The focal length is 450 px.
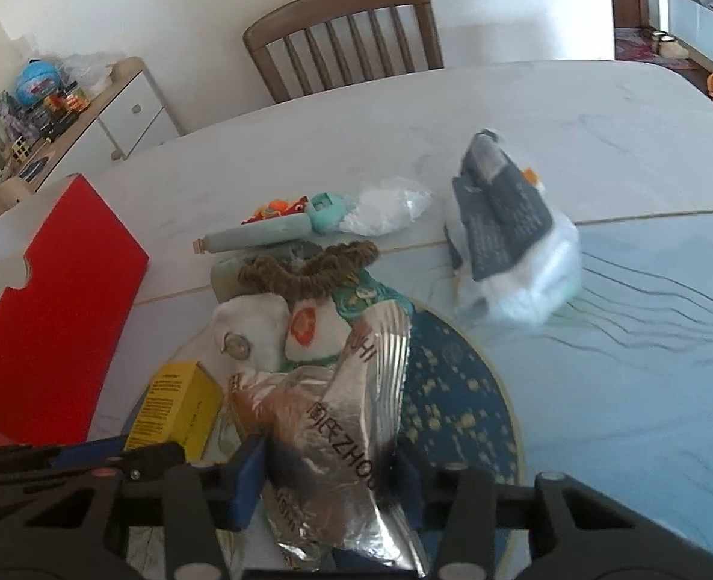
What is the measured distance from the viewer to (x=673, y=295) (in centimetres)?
21.9

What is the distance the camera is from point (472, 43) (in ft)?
3.45

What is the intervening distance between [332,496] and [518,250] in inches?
6.03

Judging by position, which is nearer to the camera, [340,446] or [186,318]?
[340,446]

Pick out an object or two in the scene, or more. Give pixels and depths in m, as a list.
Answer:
- silver foil packet (342,431): 0.121 m

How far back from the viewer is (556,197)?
0.967ft

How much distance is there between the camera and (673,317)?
0.690ft

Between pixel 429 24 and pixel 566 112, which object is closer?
pixel 566 112

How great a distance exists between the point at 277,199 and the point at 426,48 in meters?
0.84

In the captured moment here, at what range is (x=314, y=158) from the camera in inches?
16.27

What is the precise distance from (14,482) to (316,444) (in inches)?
4.62

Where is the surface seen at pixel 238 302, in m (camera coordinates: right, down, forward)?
(-0.067, 0.007, 0.248)

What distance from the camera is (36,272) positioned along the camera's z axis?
9.90 inches

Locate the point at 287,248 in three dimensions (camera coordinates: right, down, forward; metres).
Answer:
(-0.045, -0.028, 0.292)

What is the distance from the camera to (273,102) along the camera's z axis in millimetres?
1182

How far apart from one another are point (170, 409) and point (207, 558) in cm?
18.3

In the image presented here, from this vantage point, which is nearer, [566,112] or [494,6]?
[566,112]

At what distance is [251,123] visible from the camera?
0.52 m
